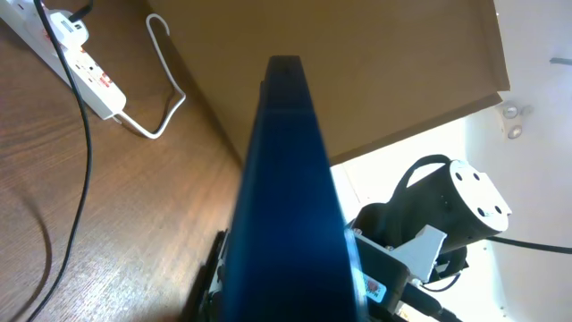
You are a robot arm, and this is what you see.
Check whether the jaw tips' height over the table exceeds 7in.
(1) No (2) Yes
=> 2
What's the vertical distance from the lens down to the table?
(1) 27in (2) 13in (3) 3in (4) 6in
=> 2
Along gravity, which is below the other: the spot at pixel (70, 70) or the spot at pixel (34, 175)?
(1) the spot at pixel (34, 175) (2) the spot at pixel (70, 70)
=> 1
